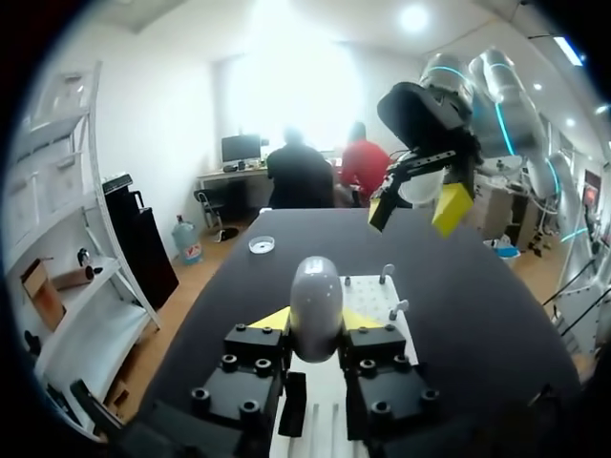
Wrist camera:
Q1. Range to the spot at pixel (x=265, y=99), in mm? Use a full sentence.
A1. Relative to the camera, the spot at pixel (x=265, y=99) sits at a depth of 2283 mm.

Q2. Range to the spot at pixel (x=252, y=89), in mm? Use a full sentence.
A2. Relative to the camera, the spot at pixel (x=252, y=89) sits at a depth of 2204 mm.

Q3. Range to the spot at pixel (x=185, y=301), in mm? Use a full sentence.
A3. Relative to the camera, the spot at pixel (x=185, y=301) sits at a depth of 1249 mm.

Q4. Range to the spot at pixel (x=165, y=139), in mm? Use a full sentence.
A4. Relative to the camera, the spot at pixel (x=165, y=139) sits at a depth of 1489 mm.

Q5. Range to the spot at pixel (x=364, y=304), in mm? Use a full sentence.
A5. Relative to the camera, the spot at pixel (x=364, y=304) sits at a depth of 281 mm.

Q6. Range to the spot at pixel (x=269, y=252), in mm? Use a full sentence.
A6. Relative to the camera, the spot at pixel (x=269, y=252) sits at a depth of 446 mm.

